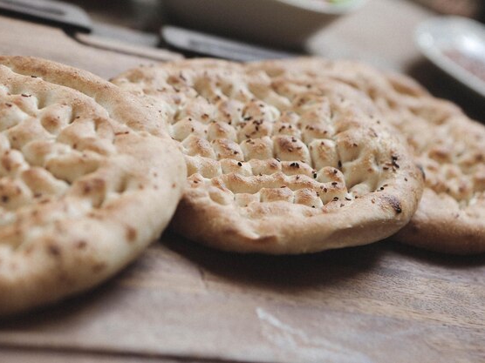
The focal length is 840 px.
Input: What's the physical length of the flatbread at (x=280, y=158) in cm?
Output: ~19.3 cm.
Input: Tell me the distance from the viewpoint to the blurred utensil at (x=216, y=45). Report lengths in cm.
Output: ~64.6 cm.
Input: How far is the flatbread at (x=280, y=158) from me, looking through this camera in cm?
Output: ~49.9 cm.
